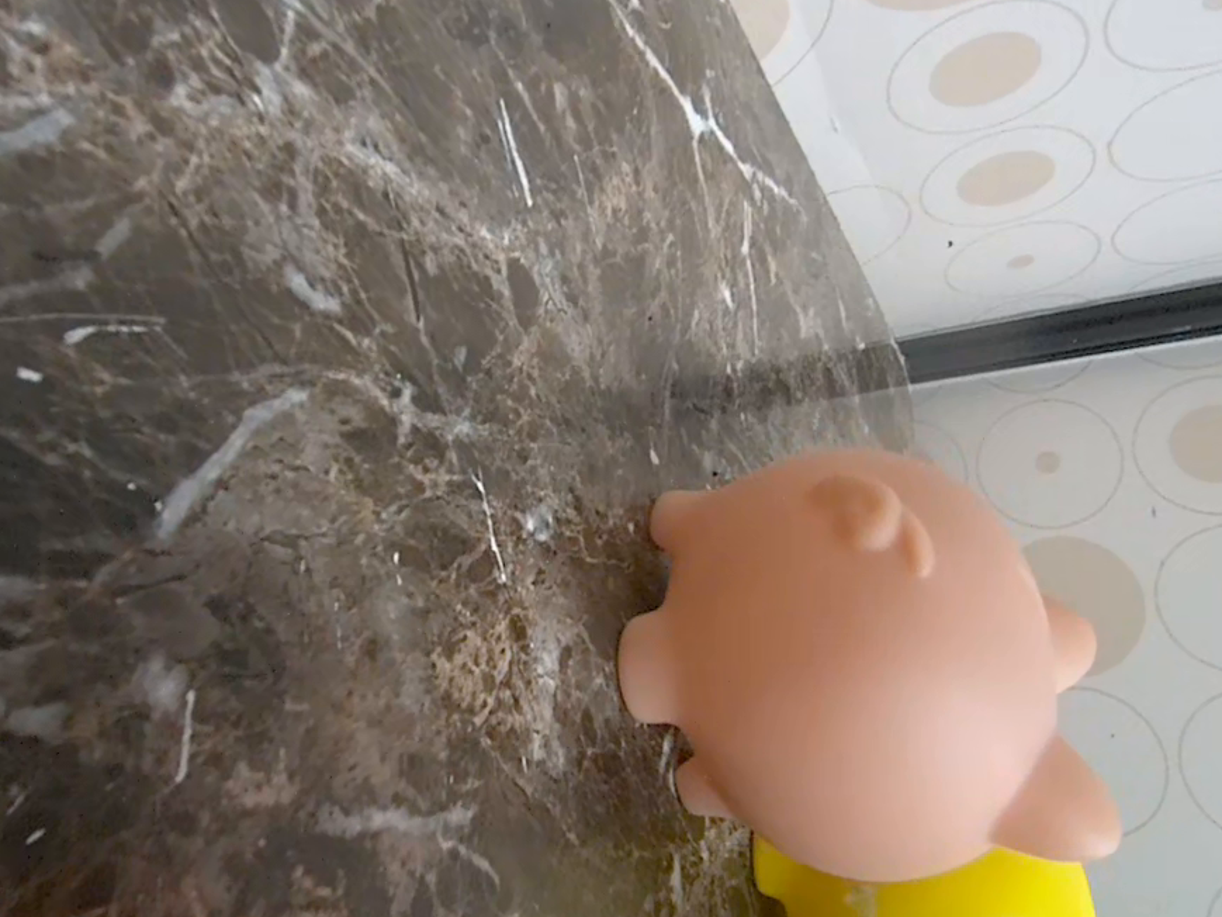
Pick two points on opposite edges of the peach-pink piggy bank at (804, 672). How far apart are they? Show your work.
Actual size ≈ 13.9 cm
Edges: (622, 693), (1093, 640)
Apparent size = √((1093 − 622)² + (693 − 640)²) = 474 px
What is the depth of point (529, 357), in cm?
24.2
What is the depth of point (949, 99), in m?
0.574
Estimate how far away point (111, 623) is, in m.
0.132
